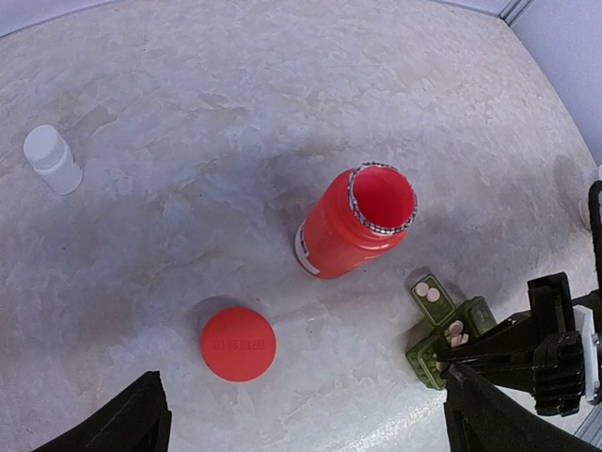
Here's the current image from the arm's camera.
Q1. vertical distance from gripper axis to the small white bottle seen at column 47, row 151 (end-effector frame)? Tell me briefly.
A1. Just 5.5 cm up.

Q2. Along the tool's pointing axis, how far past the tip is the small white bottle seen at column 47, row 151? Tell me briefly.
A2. The small white bottle seen at column 47, row 151: 12.0 cm.

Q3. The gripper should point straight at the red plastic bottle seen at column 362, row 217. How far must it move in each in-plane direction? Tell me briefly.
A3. Approximately 3.0 cm right and 1.9 cm up.

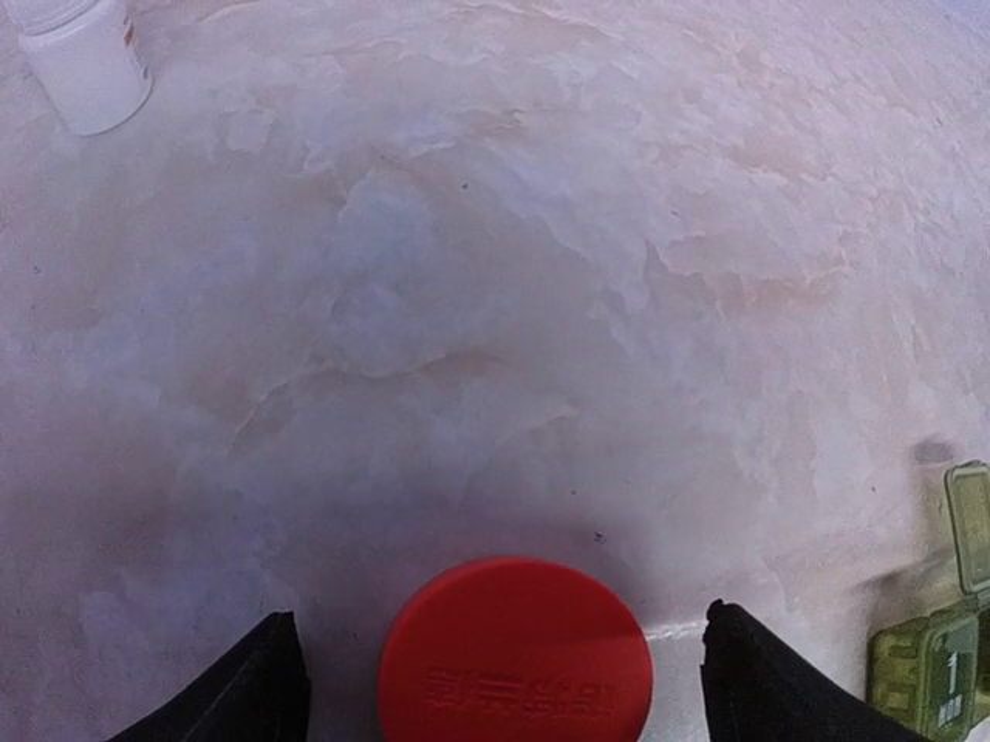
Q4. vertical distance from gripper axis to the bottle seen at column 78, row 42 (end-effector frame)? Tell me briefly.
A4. Just 12.2 cm up.

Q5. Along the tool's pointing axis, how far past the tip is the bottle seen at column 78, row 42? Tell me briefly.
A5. The bottle seen at column 78, row 42: 5.9 cm.

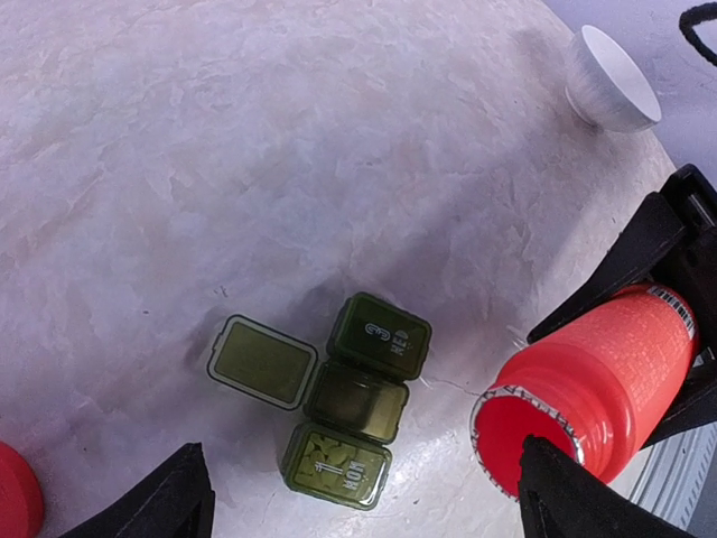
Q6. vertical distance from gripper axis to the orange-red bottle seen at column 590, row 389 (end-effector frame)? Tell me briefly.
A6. Just 2.0 cm up.

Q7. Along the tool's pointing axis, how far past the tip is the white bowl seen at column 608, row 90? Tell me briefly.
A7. The white bowl seen at column 608, row 90: 24.9 cm.

